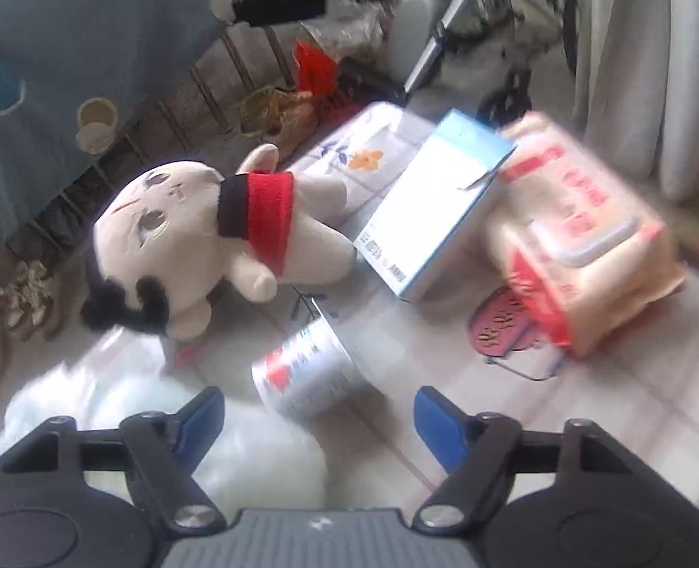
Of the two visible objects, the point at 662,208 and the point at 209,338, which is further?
the point at 662,208

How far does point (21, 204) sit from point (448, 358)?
4.311 ft

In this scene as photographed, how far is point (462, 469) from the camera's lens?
7.5cm

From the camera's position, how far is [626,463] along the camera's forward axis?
0.066 meters

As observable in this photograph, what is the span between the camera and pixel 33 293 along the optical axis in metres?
0.959

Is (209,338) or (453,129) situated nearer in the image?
(453,129)

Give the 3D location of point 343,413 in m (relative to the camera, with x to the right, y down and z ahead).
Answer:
(-0.003, 0.085, 0.265)

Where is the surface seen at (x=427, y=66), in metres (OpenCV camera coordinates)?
(0.150, -0.407, 0.697)

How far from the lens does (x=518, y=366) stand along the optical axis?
10.04 inches

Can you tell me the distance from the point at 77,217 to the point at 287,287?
117.5 cm

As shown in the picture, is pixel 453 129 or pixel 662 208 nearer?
pixel 453 129

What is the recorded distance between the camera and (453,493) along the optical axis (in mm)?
66

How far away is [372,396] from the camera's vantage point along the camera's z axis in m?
0.268

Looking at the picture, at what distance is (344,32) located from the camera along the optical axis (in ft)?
4.010

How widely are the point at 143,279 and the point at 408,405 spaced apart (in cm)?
19.6

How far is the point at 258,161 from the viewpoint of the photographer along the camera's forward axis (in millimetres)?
323

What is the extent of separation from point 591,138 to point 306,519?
1.104m

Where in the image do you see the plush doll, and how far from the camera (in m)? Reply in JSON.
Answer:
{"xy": [215, 233], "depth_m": 0.278}
